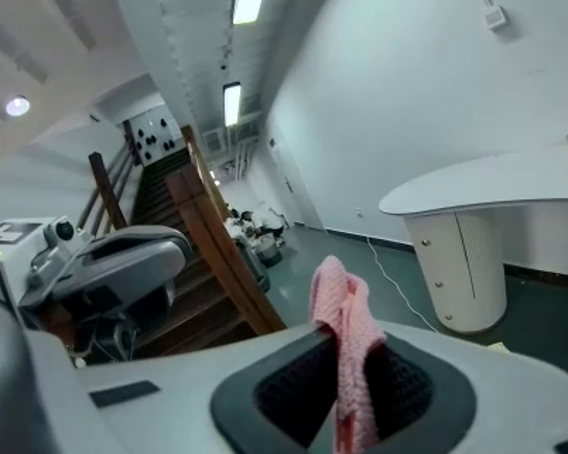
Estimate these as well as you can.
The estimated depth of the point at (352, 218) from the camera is 240.7 centimetres.
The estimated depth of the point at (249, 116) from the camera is 355.6 centimetres.
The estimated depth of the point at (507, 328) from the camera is 59.8 centimetres.
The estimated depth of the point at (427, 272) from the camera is 79.8 centimetres.
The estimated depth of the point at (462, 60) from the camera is 56.9 centimetres.
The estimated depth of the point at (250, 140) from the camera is 471.3 centimetres.
